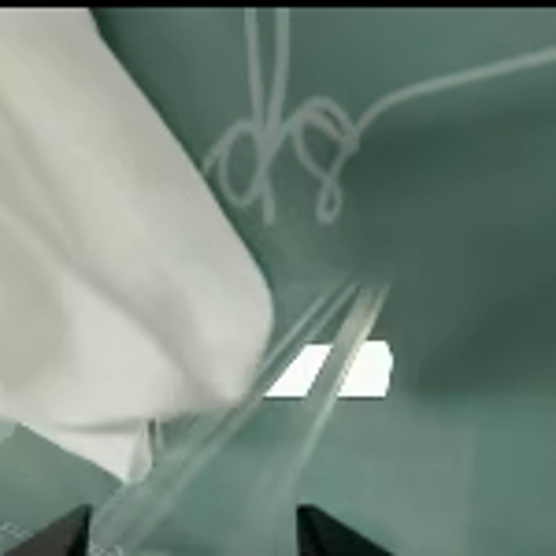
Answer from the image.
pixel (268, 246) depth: 18cm
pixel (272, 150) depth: 16cm
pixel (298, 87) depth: 15cm
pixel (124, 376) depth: 21cm
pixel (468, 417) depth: 17cm
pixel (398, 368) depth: 18cm
